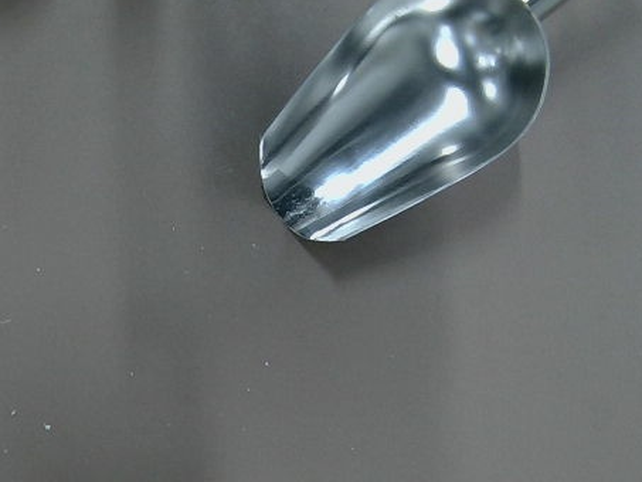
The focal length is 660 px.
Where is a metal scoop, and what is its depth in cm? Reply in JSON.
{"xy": [430, 87], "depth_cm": 32.5}
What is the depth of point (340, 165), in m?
0.33
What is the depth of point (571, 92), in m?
0.35
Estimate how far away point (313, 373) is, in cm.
33.8
